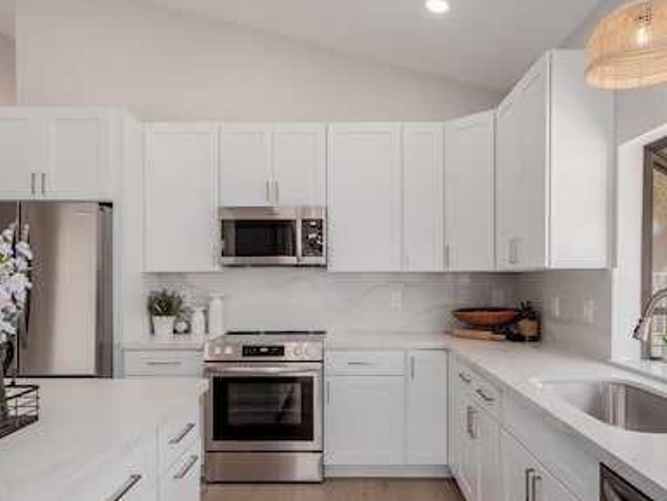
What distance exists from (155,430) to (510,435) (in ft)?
4.29

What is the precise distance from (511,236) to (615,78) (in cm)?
137

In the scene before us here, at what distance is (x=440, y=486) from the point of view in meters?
3.14

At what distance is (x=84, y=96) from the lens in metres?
3.91

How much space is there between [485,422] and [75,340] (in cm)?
233

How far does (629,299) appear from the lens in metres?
2.42

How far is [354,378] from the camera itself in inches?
128

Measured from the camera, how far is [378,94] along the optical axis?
12.9 ft

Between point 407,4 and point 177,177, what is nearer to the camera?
point 407,4

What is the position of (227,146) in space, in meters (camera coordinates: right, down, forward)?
(-0.72, -0.70, 3.62)

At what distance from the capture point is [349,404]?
3.25 metres

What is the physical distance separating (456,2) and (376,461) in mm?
2741

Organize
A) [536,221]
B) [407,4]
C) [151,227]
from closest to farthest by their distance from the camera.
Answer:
[536,221], [407,4], [151,227]

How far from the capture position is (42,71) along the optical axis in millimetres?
3882

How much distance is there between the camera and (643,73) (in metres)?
1.62

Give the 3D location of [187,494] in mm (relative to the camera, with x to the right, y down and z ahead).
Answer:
(-520, 880, 1831)

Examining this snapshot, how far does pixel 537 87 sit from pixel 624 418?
158 centimetres

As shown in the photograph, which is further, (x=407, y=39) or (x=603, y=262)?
(x=407, y=39)

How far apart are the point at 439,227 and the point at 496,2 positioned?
4.55ft

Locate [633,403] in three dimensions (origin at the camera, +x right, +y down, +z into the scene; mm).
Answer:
(1164, 593, 1946)

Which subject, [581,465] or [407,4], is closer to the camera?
[581,465]

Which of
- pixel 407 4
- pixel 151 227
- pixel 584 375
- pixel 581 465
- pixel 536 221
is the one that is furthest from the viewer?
pixel 151 227

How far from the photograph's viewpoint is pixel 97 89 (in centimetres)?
393
